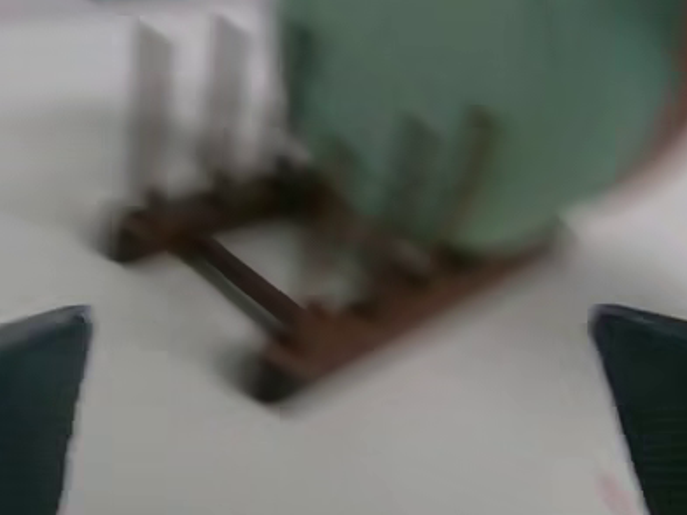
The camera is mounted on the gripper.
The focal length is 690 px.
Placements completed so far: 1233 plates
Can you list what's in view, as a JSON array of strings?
["green plate", "brown dish rack", "white surface", "two dark gripper fingers"]
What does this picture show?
A blurry view from a gripper shows a round green plate resting in a brown rack with upright pegs on a white surface.
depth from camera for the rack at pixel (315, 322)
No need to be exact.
roughly 242mm
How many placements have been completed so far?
1233 plates
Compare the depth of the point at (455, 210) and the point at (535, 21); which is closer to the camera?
the point at (535, 21)
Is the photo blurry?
Yes, it's quite blurry.
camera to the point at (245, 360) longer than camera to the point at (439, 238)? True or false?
false
